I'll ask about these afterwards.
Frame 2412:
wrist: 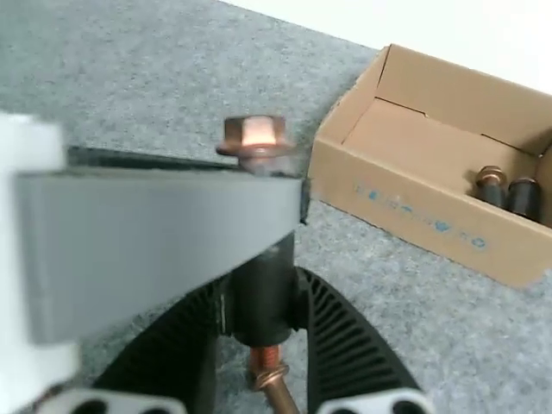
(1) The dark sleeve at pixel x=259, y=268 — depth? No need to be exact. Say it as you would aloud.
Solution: One hundred eight millimetres
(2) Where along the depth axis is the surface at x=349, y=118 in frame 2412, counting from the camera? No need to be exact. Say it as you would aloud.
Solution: Three hundred millimetres
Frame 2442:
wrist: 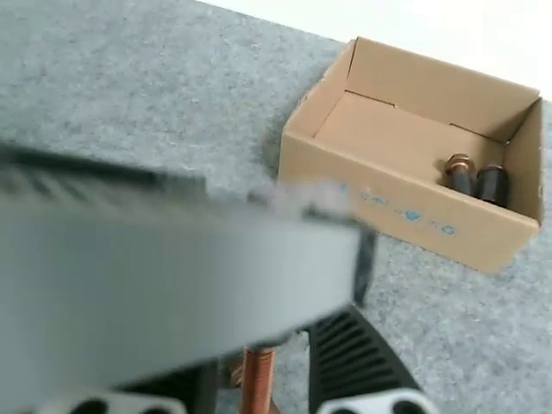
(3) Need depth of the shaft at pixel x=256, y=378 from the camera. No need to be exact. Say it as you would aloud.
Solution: One hundred twenty-two millimetres
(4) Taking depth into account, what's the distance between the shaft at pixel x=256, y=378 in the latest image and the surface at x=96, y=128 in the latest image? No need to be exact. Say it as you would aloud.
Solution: Two hundred forty-four millimetres
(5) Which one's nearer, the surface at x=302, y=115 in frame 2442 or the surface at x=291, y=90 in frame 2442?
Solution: The surface at x=302, y=115 in frame 2442
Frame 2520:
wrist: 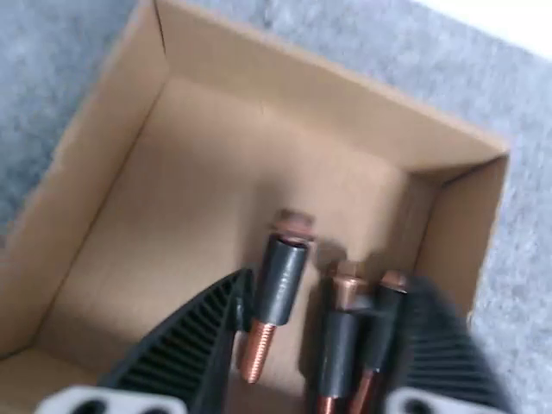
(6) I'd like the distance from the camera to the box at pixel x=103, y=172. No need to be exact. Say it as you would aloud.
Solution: One hundred sixty-four millimetres
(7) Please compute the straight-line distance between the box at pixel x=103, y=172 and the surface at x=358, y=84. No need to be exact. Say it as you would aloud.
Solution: One hundred eleven millimetres
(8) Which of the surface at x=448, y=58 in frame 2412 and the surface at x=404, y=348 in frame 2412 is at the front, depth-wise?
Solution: The surface at x=404, y=348 in frame 2412
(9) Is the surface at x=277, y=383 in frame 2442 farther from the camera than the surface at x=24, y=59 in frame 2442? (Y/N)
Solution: N
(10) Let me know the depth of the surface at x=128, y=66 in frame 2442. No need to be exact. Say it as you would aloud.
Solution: Three hundred fifty-four millimetres
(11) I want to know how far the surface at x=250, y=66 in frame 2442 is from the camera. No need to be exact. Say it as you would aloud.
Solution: Three hundred seventy-six millimetres
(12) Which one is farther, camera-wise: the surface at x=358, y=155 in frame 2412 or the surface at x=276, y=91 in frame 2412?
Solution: The surface at x=276, y=91 in frame 2412
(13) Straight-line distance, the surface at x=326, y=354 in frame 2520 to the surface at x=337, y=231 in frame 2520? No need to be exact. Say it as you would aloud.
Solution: Fifty-seven millimetres
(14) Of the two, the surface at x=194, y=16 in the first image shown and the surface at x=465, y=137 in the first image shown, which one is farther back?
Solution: The surface at x=194, y=16 in the first image shown
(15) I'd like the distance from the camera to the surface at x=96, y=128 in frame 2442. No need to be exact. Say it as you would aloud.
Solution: Two hundred ninety-three millimetres
